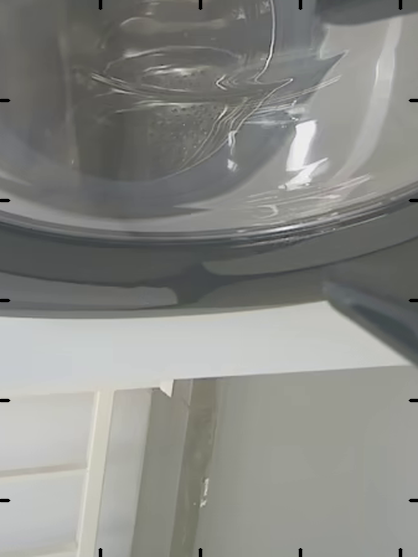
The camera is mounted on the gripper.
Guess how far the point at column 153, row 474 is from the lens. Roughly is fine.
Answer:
152 cm
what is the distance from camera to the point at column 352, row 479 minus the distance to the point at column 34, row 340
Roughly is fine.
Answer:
51 cm
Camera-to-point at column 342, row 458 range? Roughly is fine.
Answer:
98 cm
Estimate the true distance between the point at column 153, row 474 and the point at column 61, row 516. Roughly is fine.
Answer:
21 cm
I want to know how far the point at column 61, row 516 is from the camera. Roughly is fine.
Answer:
143 cm
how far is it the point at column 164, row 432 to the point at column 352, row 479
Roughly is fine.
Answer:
59 cm
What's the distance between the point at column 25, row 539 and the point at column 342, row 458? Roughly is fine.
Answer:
76 cm
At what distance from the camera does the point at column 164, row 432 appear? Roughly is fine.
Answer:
147 cm
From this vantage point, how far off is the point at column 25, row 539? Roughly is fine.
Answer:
141 cm
